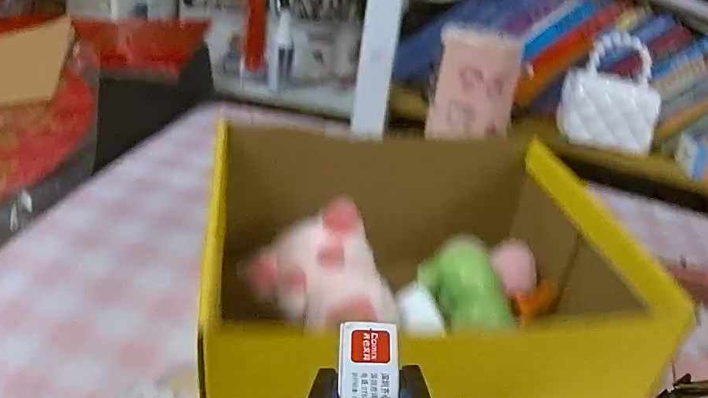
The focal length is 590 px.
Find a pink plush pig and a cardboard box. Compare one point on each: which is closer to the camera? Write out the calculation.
Pink plush pig: pixel (316, 273), depth ≈ 34.0 cm
Cardboard box: pixel (595, 358), depth ≈ 25.7 cm
Depths: 25.7 < 34.0
Closer: cardboard box
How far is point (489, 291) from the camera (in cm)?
35.3
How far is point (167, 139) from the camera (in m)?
0.616
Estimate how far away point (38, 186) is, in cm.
47.3
